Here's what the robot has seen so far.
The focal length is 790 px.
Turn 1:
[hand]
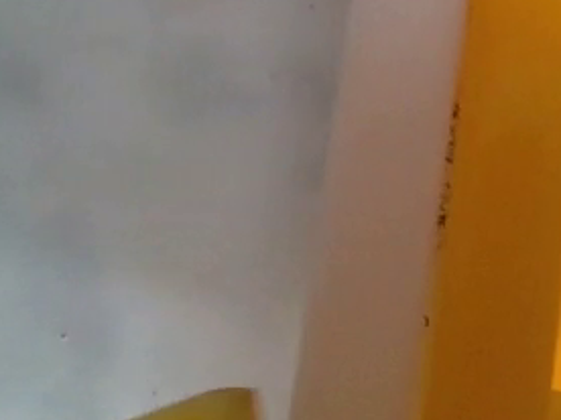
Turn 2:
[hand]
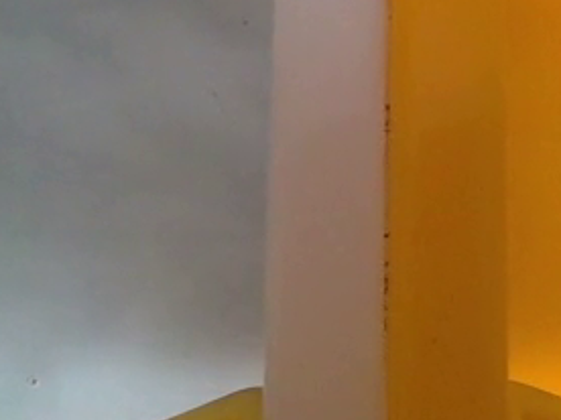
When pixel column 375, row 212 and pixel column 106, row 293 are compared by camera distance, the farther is pixel column 106, row 293.
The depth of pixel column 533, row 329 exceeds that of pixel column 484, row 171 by 68 mm.
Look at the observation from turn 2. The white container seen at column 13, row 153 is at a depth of 151 mm.
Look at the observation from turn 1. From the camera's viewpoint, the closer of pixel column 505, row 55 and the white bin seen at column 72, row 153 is pixel column 505, row 55.
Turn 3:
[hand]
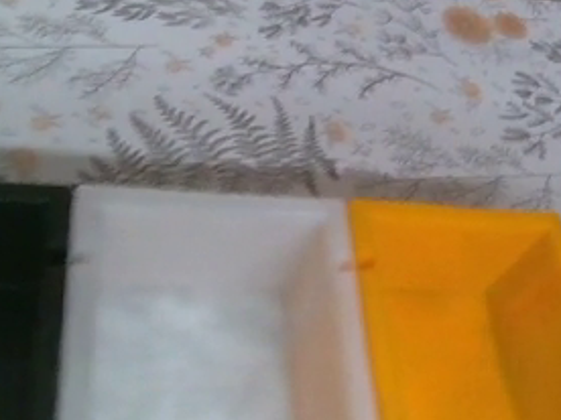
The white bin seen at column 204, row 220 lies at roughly 355 mm from the camera.
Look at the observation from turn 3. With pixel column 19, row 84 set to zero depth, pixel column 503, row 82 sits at 103 mm.
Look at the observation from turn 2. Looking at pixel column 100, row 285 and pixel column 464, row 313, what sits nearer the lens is pixel column 464, row 313.
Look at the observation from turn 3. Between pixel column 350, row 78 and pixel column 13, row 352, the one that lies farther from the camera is pixel column 350, row 78.
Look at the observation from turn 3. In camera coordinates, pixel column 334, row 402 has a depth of 339 mm.
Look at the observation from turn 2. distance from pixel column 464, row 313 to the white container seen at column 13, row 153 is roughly 108 mm
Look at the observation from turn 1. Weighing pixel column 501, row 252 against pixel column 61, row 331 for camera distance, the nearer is pixel column 501, row 252.
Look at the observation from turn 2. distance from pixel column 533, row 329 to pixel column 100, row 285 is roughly 77 mm
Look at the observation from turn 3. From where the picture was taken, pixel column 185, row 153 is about 465 mm away.
